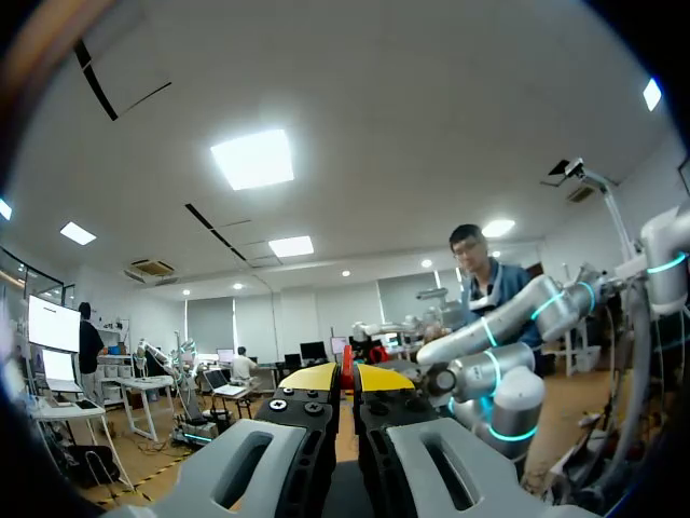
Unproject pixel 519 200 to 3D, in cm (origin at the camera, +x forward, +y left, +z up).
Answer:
(272.5, -262.6, 103.6)

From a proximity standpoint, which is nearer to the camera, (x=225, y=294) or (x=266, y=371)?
(x=266, y=371)

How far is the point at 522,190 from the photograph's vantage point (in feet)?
8.056

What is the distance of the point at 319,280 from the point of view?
4.962 meters

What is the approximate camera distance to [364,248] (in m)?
3.908

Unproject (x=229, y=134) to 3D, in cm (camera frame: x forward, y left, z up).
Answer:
(126.4, 86.5, 94.7)

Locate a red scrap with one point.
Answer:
(347, 366)

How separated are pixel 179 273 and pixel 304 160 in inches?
135.59

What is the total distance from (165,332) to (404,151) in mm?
6257

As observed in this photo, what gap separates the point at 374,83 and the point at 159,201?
2193 mm

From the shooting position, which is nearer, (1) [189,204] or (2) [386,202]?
(1) [189,204]

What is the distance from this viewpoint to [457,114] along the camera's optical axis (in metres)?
1.341

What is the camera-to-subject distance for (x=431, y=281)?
5422mm

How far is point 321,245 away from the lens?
346.6cm

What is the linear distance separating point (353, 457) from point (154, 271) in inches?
165.87

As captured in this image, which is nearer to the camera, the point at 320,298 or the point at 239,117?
the point at 239,117

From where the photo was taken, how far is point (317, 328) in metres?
5.021

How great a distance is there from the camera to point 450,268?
5524mm
